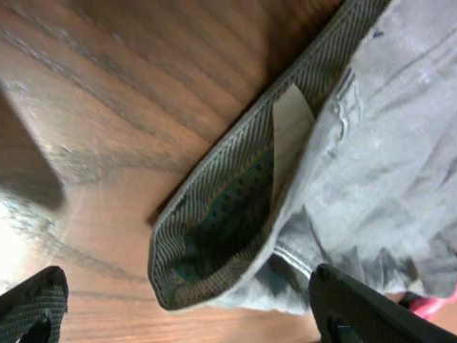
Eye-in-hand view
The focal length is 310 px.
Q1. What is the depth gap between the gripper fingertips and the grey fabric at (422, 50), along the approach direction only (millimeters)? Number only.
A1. 88

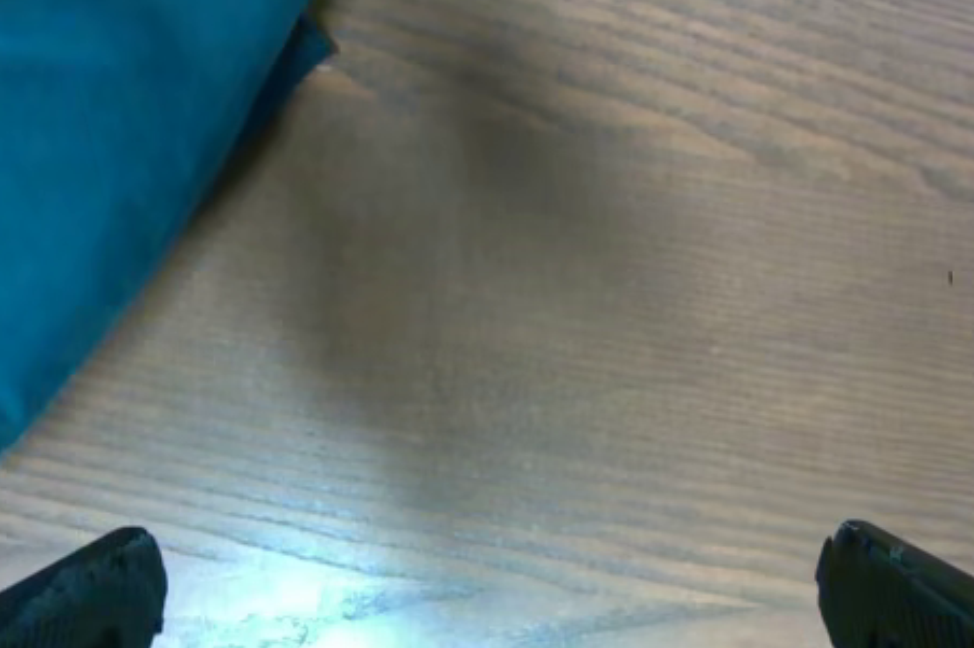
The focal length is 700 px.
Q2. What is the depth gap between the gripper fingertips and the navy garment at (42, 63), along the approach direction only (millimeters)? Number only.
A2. 124

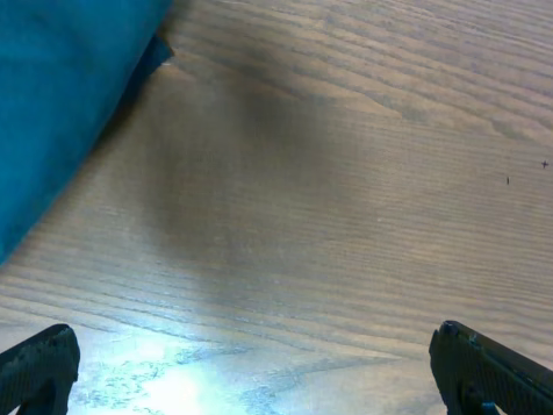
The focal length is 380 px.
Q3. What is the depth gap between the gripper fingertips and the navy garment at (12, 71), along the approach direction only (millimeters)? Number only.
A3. 120

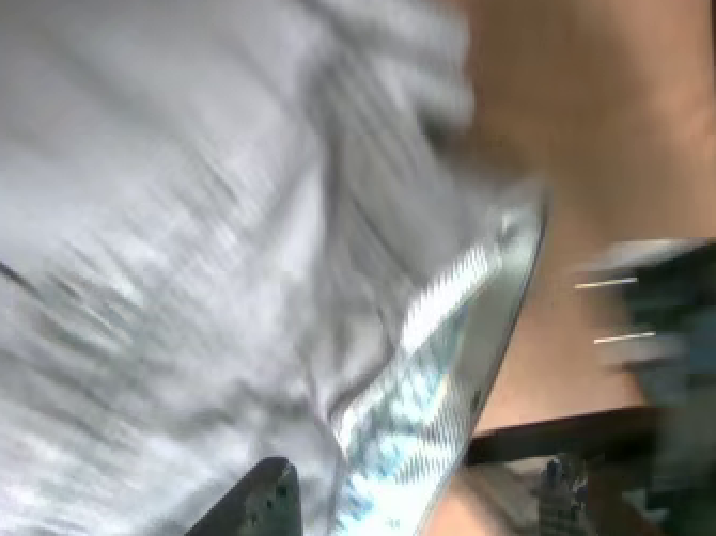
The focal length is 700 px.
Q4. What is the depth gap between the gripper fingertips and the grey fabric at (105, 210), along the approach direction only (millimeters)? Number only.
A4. 162

